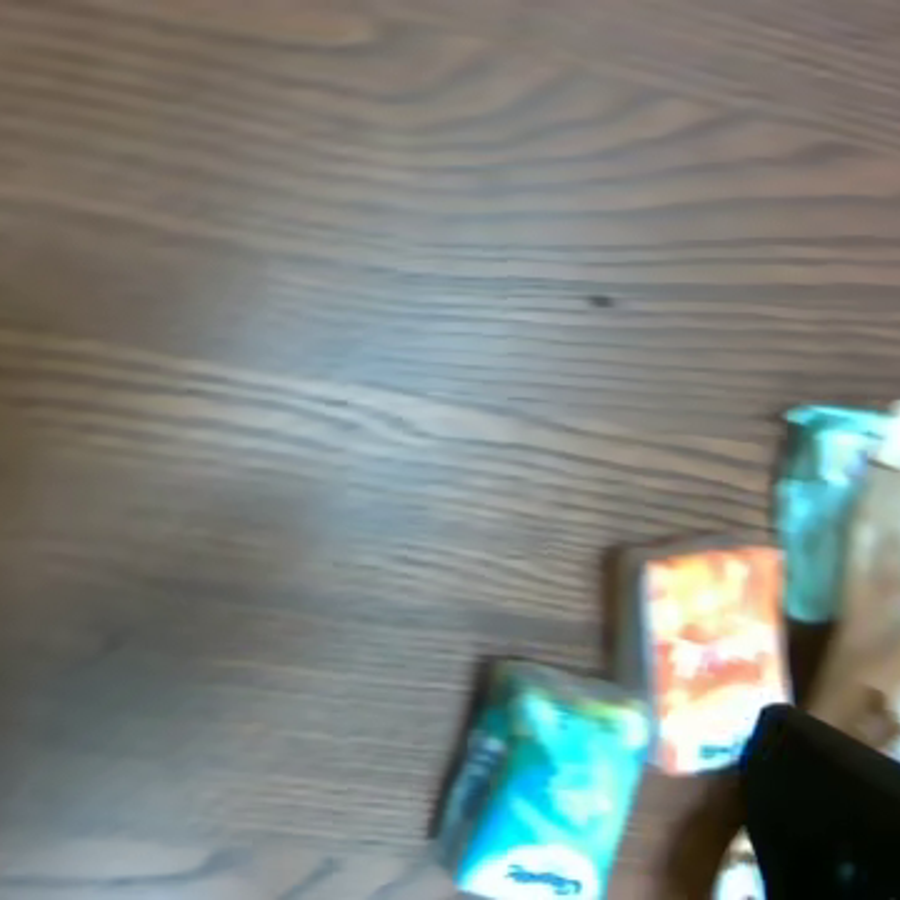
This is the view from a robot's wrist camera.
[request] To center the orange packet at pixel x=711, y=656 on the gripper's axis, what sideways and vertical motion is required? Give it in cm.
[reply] right: 12.1 centimeters, then down: 10.9 centimeters
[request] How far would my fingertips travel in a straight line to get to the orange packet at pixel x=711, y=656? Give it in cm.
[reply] approx. 21.7 centimeters
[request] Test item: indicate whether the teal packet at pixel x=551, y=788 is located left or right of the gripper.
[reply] right
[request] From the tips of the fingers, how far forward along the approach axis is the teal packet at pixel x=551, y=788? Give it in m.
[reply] approx. 0.113 meters
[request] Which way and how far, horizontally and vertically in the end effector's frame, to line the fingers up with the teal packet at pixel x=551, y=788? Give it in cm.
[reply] right: 6.4 centimeters, then down: 13.6 centimeters
